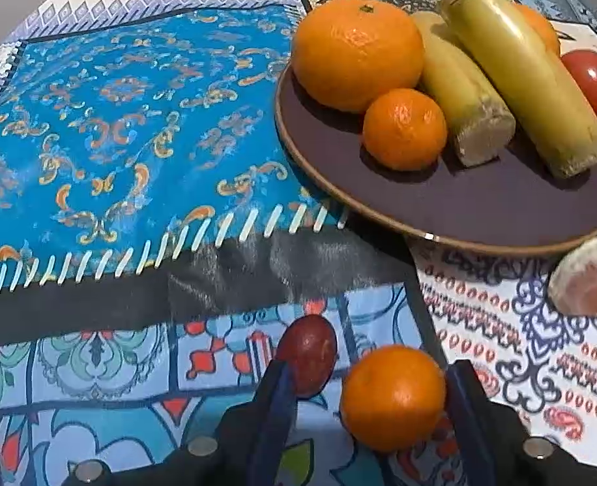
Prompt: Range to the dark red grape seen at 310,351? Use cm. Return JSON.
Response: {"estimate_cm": 12.7}

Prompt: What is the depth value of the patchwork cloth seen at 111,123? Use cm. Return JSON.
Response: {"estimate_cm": 20.0}

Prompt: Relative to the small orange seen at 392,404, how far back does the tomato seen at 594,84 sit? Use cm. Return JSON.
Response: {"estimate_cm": 6.0}

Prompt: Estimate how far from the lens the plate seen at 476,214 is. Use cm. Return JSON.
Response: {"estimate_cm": 16.2}

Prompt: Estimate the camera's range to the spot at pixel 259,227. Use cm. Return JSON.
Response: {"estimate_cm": 16.4}

